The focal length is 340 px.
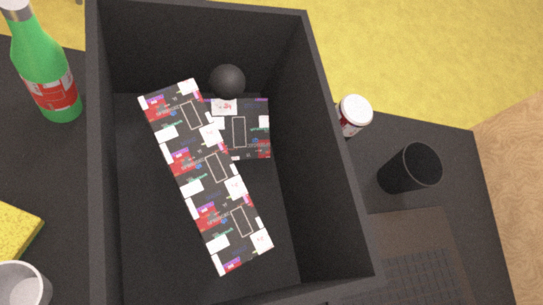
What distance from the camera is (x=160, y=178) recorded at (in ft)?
1.845

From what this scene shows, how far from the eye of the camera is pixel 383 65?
1855 mm

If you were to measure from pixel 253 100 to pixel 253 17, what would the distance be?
0.434 ft

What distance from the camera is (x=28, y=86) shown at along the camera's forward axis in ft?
1.518

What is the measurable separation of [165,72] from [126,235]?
27.0 centimetres

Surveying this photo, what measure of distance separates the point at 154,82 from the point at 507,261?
2.670ft

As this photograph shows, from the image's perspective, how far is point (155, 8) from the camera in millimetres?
438

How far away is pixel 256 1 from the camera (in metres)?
1.732

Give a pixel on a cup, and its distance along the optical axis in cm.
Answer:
(417, 165), 68.7 cm

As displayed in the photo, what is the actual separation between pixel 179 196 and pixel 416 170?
18.59 inches

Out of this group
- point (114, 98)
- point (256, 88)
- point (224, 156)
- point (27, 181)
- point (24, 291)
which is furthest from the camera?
point (256, 88)

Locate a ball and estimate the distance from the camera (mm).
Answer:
(227, 82), 504 mm

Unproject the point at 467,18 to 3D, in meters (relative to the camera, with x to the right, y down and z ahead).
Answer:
(1.345, -0.921, 2.305)

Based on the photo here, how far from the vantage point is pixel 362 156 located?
718mm

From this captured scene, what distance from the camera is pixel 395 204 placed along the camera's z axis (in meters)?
0.697

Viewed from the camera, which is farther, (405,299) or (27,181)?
(405,299)

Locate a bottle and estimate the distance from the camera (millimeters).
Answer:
[41, 63], 423 millimeters

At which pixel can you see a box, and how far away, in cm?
[205, 175], 36.5 cm

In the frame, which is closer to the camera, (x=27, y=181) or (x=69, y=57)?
(x=27, y=181)

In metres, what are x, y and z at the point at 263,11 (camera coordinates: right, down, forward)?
(-0.012, -0.204, 0.483)

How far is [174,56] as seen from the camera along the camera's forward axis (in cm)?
53.4
